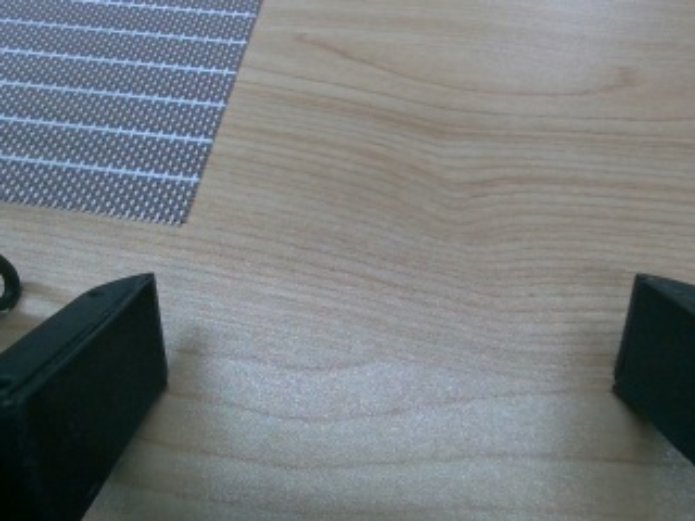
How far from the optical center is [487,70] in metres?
0.136

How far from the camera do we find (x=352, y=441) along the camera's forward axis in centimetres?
9.1

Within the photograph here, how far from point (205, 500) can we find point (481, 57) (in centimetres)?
13.4

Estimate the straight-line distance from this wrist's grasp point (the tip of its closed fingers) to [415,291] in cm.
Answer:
0.9

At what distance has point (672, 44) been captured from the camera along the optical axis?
14.1 centimetres

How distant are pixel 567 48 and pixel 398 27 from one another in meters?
0.051

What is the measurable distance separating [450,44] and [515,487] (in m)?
0.120

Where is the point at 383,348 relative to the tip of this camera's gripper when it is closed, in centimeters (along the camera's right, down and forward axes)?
(-0.2, 1.2, -1.3)

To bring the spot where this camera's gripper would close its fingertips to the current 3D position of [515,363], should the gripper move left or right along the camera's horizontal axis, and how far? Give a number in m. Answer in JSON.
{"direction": "right", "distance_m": 0.026}

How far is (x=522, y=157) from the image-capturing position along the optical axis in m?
0.122

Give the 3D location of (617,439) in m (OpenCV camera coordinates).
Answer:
(0.053, 0.035, 0.091)

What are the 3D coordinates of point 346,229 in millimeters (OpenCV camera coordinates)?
(0, -8, 113)

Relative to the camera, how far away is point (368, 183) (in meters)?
0.119

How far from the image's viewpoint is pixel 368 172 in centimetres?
12.0

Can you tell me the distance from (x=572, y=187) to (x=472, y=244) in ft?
0.103

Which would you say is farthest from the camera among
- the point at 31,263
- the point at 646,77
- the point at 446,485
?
the point at 646,77

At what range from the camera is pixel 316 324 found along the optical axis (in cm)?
10.2

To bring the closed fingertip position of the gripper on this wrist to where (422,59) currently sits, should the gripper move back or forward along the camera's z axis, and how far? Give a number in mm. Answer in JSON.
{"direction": "forward", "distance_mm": 25}

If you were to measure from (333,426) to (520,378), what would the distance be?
0.039 meters

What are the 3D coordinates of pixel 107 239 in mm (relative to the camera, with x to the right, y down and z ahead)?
(-57, -5, 112)

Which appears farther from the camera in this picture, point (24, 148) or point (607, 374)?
point (24, 148)

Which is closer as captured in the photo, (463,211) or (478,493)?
(478,493)

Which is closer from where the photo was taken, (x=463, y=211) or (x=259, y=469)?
(x=259, y=469)

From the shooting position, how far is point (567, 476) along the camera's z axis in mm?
88

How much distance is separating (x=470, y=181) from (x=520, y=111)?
29 millimetres

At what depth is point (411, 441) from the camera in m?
0.091

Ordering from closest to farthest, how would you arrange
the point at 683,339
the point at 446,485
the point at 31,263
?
the point at 683,339 → the point at 446,485 → the point at 31,263
